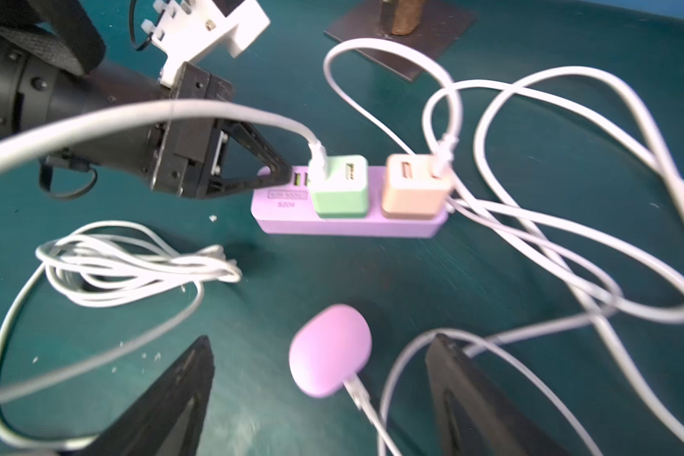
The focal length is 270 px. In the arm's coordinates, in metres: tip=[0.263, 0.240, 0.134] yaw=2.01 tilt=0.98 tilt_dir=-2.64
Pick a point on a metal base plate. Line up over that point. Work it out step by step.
Metal base plate: pixel (447, 20)
Where the gripper would land: (336, 360)
Gap right in the image ≈ 0.161 m
Gap up in the image ≈ 0.377 m
Image right, in the arm's axes = (cos(yaw), sin(yaw)) = (cos(2.01), sin(2.01)) = (-0.425, 0.905)
Image up, in the arm's axes = (-sin(yaw), cos(yaw)) = (-0.905, -0.425)
Move = gap right * image right + gap up * image up = 0.161 * (-0.425, 0.905) + 0.377 * (-0.905, -0.425) = (-0.410, -0.015) m
Target = tip + move = (0.263, 0.240) + (-0.410, -0.015) = (-0.147, 0.225) m
Distance to move = sqrt((-0.410)^2 + (-0.015)^2) = 0.410 m
Lined up before moving (within 0.02 m)? 0.410 >= 0.02, so no
